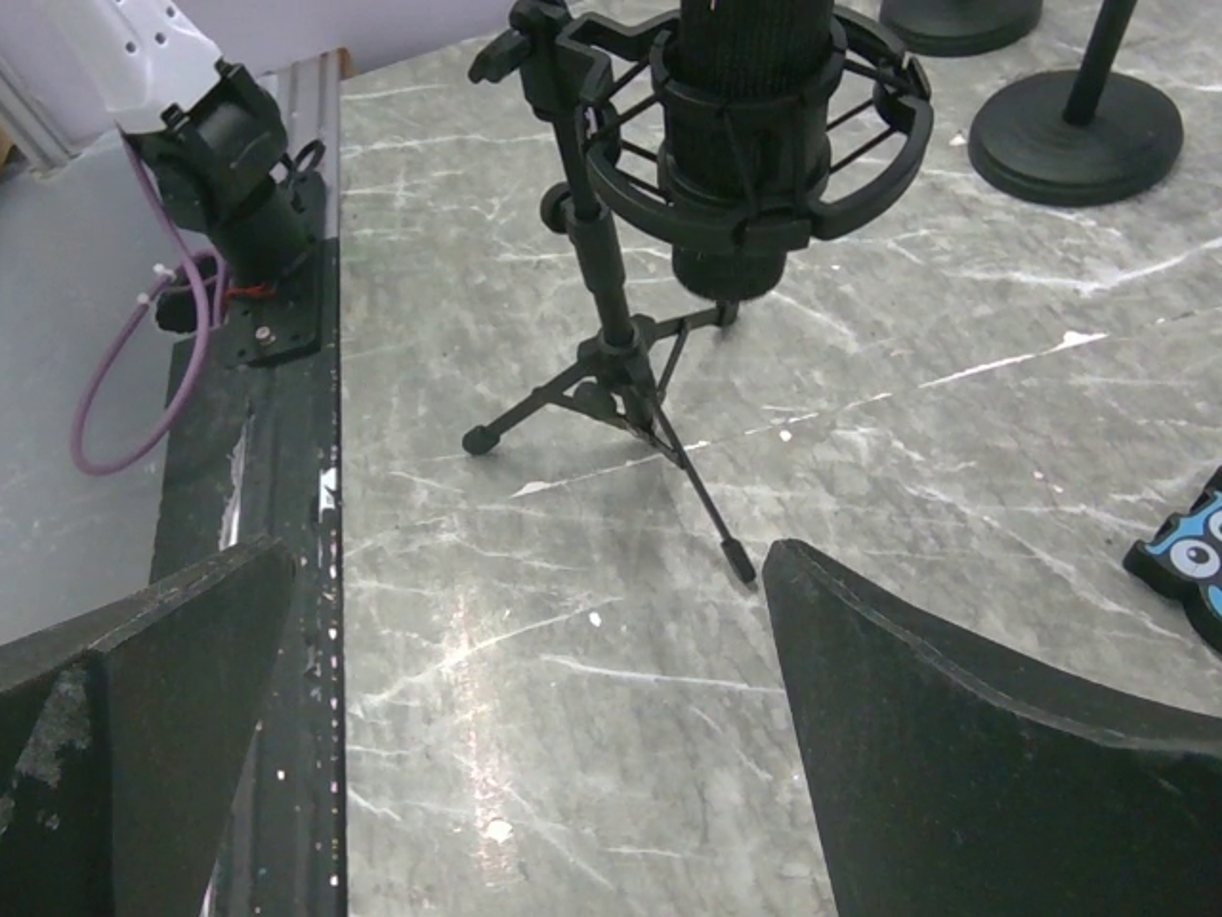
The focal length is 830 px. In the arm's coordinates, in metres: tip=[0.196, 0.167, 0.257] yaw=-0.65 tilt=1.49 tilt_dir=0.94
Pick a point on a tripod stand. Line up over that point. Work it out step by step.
Tripod stand: pixel (608, 386)
Going straight down, the gripper lands at: (675, 833)
Error right in the image ≈ -0.011 m
Error up in the image ≈ 0.195 m
Image right, in the arm's axes = (cos(yaw), sin(yaw)) = (cos(-0.65), sin(-0.65)) = (0.796, -0.605)
Image up, in the arm's axes = (-sin(yaw), cos(yaw)) = (0.605, 0.796)
Move = error right × image right + error up × image up = -0.011 × (0.796, -0.605) + 0.195 × (0.605, 0.796) = (0.109, 0.162) m
New position = tip + move = (0.196, 0.167) + (0.109, 0.162) = (0.305, 0.329) m
Distance to move = √(0.109² + 0.162²) = 0.195 m
Lined up to begin with (within 0.02 m)? 0.195 ≥ 0.02, so no
